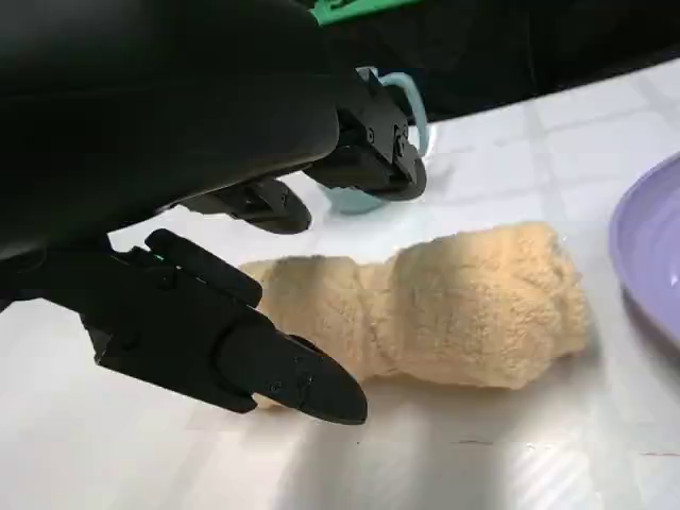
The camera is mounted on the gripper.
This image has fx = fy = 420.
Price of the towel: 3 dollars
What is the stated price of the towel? 3 dollars
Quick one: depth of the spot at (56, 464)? It's 25.1 cm away.
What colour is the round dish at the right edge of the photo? Light purple
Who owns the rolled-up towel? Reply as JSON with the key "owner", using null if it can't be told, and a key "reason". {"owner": null, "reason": "The photo can't show who owns the towel."}
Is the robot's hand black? Yes, it is.
